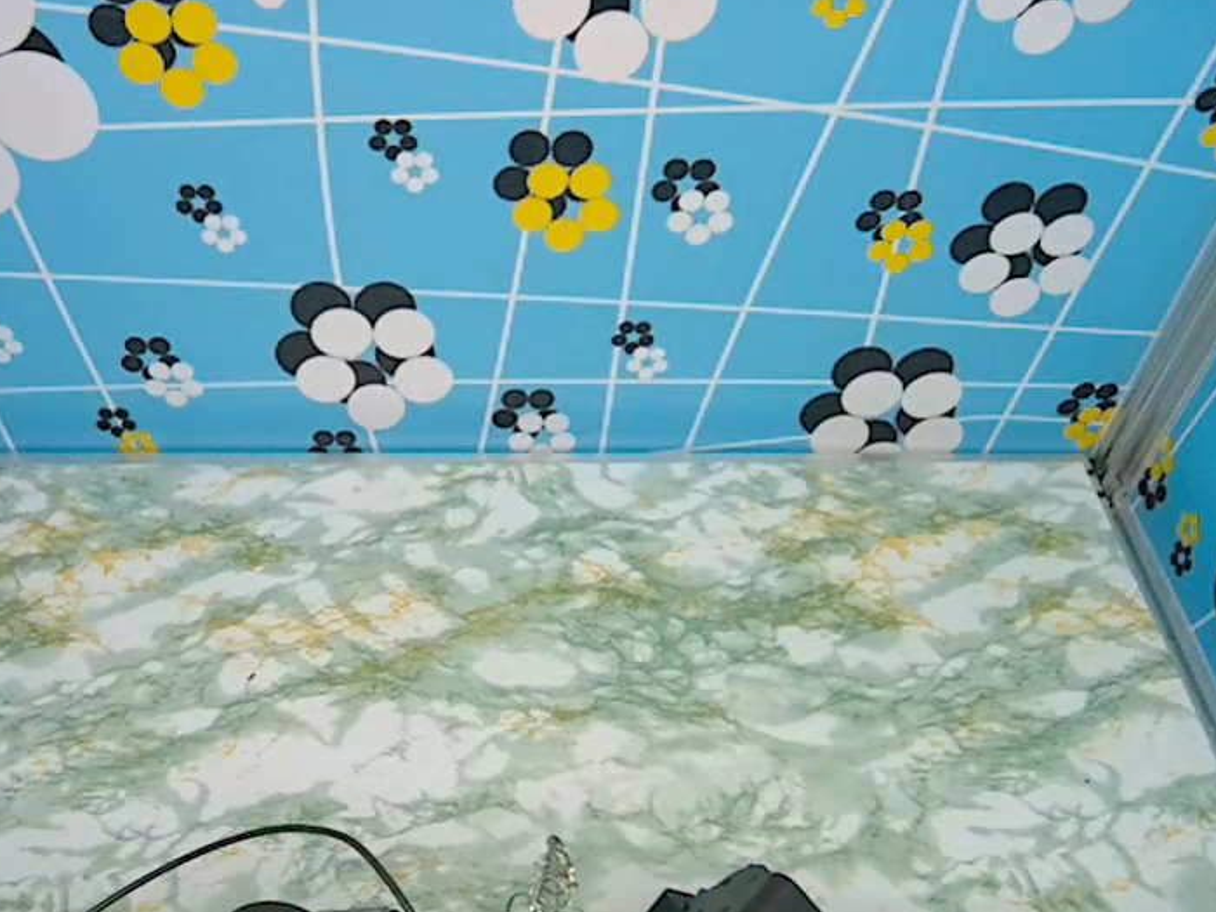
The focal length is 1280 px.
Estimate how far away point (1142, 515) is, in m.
1.23
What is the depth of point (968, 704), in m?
1.05
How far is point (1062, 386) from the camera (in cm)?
119.5
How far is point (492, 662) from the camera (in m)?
1.08
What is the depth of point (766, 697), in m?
1.06
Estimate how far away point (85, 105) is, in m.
0.98
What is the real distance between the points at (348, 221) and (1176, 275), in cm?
71.2
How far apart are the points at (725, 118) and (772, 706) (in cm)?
46.8
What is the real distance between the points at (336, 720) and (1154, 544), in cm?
79.5
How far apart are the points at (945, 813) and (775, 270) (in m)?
0.47
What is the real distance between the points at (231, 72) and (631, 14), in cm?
30.0
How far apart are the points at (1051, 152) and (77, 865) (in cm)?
93.8
